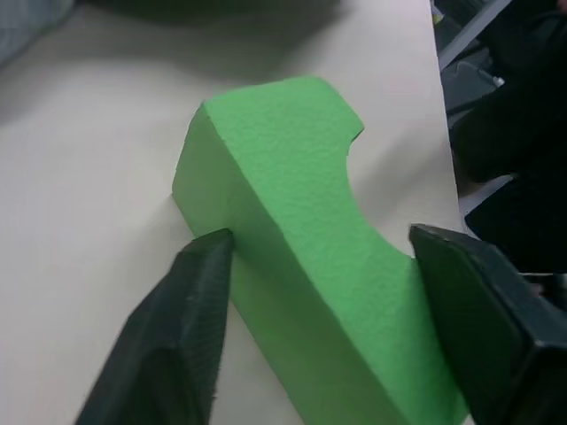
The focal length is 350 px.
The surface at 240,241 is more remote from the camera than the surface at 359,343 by 2 cm.
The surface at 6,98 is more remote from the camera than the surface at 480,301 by 4 cm.
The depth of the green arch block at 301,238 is 8 cm.
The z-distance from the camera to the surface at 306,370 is 10 cm.
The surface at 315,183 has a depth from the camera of 9 cm.
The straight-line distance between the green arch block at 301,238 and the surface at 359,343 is 3 cm.
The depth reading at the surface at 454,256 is 8 cm.
